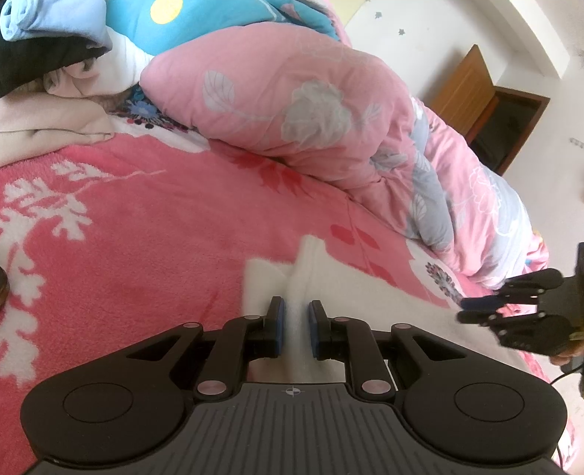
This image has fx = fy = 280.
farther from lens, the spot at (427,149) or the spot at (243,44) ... The spot at (427,149).
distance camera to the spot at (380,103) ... 14.5 in.
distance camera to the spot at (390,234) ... 20.1 in.
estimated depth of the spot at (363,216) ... 19.6 in.
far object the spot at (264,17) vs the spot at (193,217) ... The spot at (264,17).
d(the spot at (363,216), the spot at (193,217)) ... 14.0 in.
